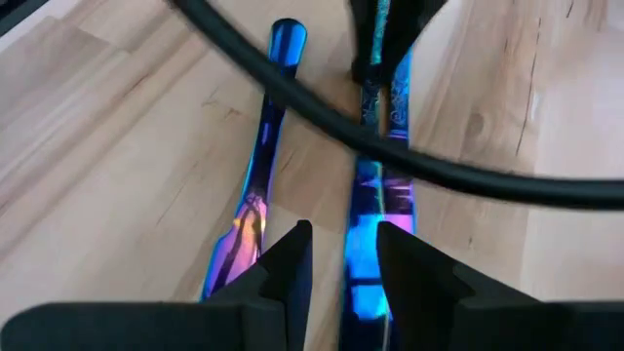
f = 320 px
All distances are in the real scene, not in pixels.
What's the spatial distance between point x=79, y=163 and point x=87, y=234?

0.03 m

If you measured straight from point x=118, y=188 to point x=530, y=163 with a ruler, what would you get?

0.21 m

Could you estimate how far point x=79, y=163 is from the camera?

0.13 m

